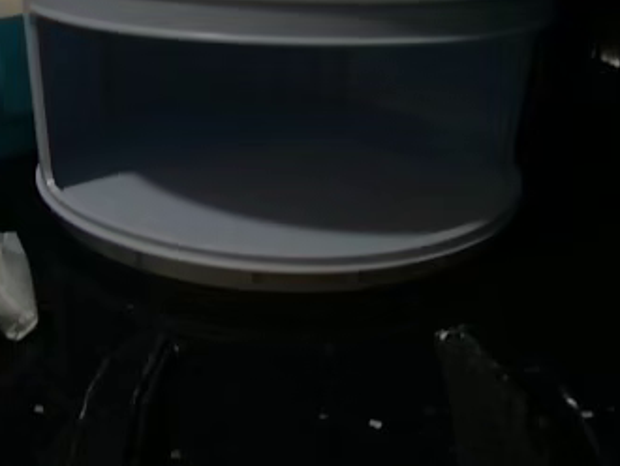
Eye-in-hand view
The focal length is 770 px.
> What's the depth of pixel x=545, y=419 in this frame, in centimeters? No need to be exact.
About 8 centimetres.
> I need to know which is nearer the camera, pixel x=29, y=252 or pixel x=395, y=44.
Pixel x=395, y=44.
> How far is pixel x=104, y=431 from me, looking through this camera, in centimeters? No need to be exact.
About 8 centimetres.
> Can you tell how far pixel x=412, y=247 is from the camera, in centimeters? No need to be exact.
About 30 centimetres.
